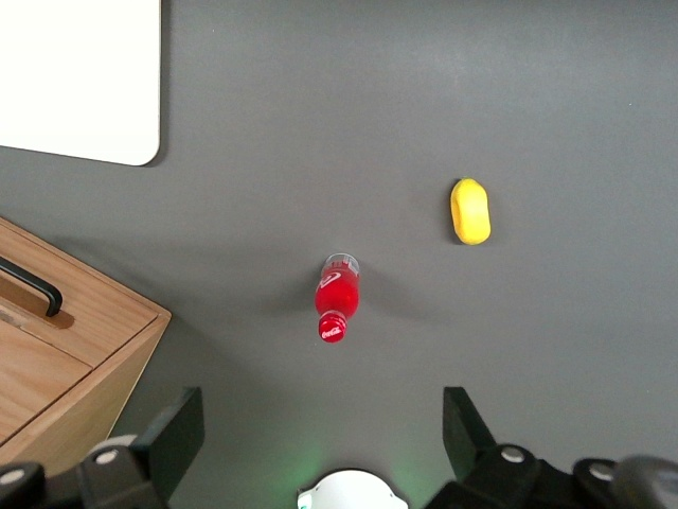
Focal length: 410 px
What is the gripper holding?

The gripper isn't holding anything.

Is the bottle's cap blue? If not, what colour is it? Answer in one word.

Red

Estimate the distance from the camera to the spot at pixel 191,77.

20.3 in

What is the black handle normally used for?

Pulling open a drawer

